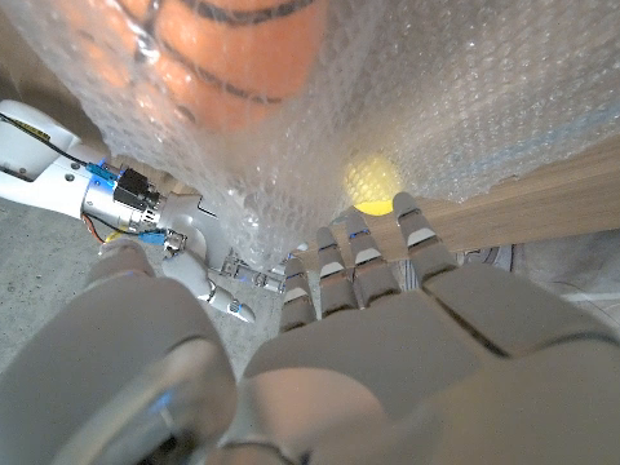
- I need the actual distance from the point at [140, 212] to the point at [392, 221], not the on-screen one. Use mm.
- 364 mm
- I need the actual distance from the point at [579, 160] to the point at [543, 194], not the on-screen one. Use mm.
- 67 mm
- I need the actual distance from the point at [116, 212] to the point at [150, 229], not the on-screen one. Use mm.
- 37 mm
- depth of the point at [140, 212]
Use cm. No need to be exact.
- 32 cm
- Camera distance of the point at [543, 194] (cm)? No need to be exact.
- 35 cm
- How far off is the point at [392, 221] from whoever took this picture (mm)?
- 479 mm
